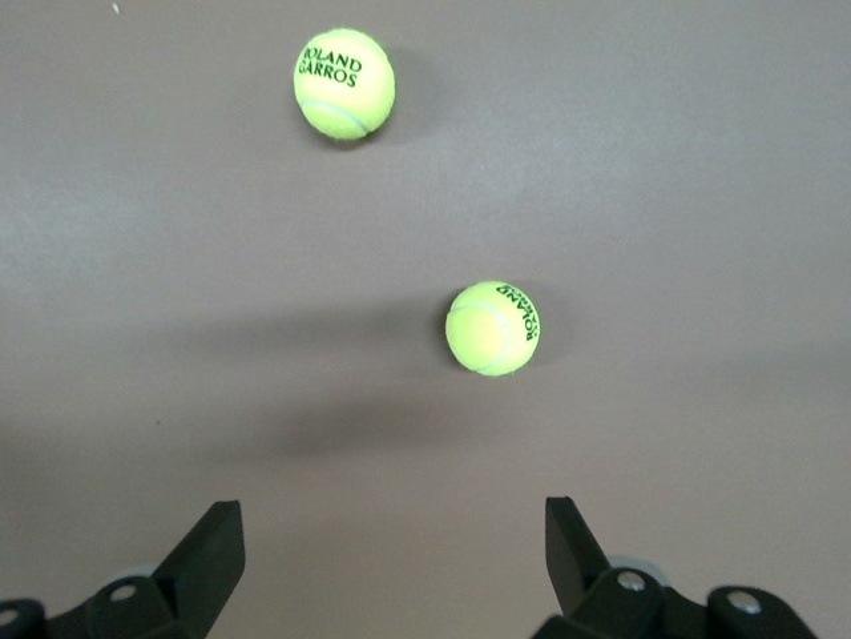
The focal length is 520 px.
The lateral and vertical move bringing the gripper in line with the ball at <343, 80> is 41 millimeters to the left and 191 millimeters up.
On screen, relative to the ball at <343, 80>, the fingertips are lower.
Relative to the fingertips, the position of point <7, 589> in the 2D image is lower.
